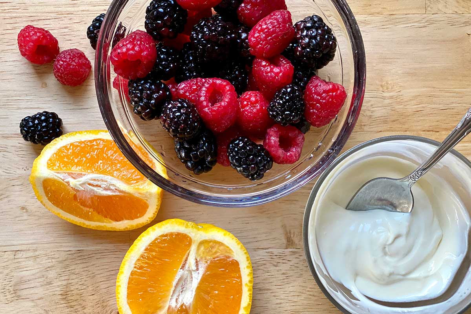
**how long is the halved orange at (94,183)
In m, please.**
0.074 m

**Which of the red raspberry at (217,104) and the halved orange at (94,183) is at the greater distance from the camera?**
the halved orange

**Planning a pinch grasp: is the dark blackberry at (313,42) narrower than the 0.01 m finger gap? Yes or no?**
no

**Check whether the width of the red raspberry at (217,104) is under 0.05 m. Yes or no?**
yes

